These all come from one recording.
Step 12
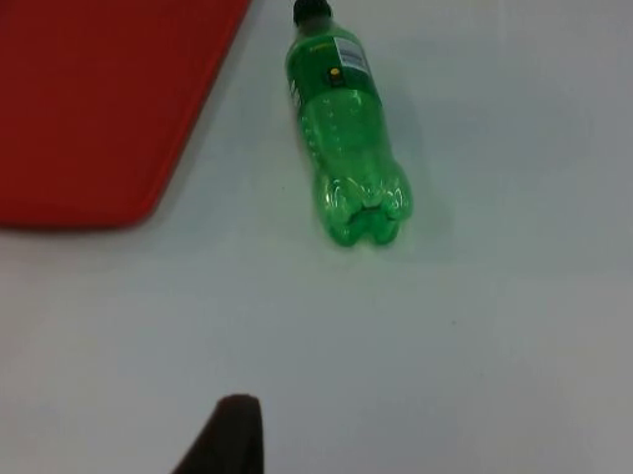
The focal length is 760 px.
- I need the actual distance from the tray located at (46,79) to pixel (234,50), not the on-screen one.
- about 151 mm
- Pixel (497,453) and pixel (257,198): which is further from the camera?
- pixel (257,198)
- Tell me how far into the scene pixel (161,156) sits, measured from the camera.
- about 546 mm
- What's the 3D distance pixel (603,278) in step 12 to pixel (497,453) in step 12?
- about 140 mm
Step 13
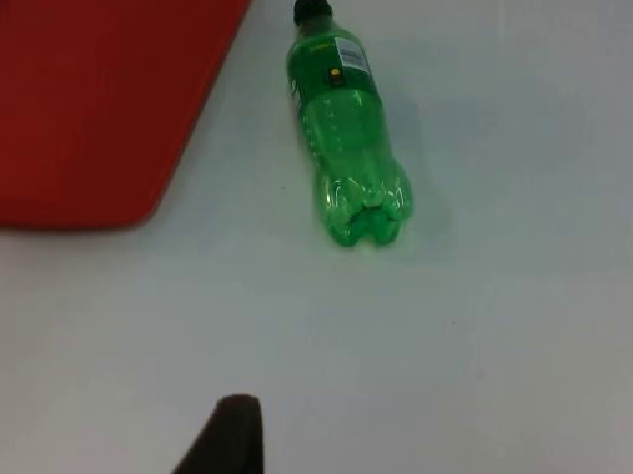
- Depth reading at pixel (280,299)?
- about 470 mm
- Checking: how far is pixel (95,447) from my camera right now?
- about 409 mm
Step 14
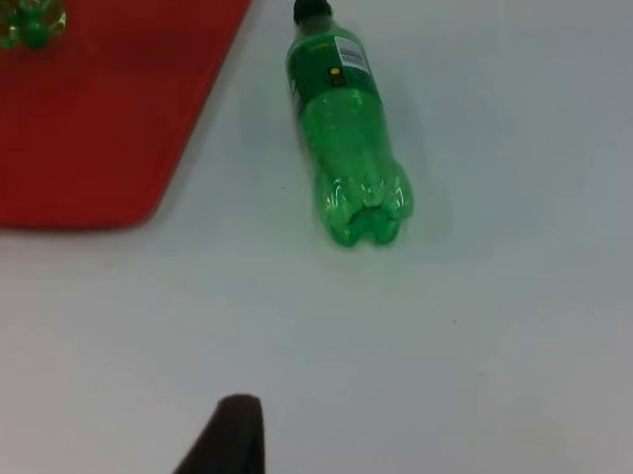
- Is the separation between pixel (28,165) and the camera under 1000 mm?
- yes
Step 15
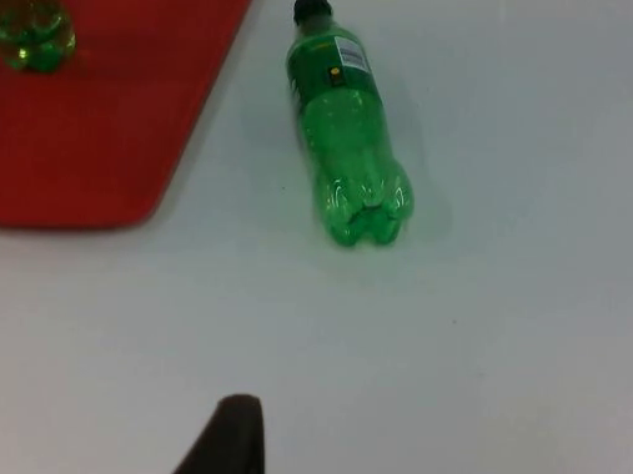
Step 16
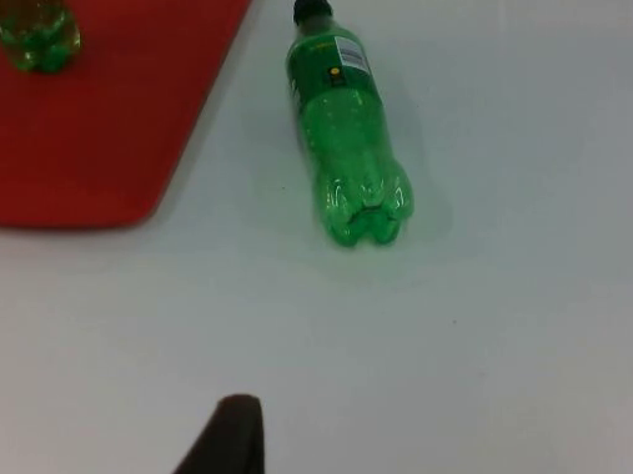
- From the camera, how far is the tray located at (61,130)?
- about 565 mm
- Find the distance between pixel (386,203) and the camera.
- about 467 mm
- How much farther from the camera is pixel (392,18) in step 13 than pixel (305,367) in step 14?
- 218 mm
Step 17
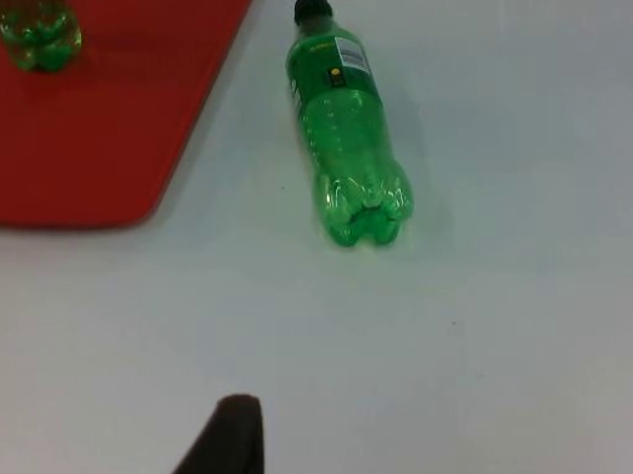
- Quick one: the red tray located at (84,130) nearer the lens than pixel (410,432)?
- no
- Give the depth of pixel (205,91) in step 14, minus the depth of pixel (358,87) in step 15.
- 78 mm
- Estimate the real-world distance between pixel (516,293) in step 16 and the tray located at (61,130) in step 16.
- about 345 mm
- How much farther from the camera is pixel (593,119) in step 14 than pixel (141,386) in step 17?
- 138 mm
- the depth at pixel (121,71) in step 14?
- about 608 mm
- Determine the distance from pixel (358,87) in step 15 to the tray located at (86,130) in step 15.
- about 208 mm
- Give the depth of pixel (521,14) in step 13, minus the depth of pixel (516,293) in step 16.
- 186 mm
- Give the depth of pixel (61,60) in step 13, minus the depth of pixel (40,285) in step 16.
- 141 mm
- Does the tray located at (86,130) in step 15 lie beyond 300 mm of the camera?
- yes
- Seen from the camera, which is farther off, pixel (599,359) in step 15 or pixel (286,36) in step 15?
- pixel (286,36) in step 15
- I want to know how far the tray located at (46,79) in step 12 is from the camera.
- about 604 mm
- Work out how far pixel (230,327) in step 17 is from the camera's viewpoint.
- about 457 mm
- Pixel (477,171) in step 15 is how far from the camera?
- about 538 mm
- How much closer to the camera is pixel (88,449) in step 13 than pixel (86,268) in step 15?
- 78 mm
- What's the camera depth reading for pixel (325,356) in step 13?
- about 444 mm
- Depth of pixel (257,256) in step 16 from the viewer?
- about 491 mm
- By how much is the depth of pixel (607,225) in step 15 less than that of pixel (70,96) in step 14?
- 85 mm
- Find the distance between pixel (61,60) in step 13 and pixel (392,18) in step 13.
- about 278 mm
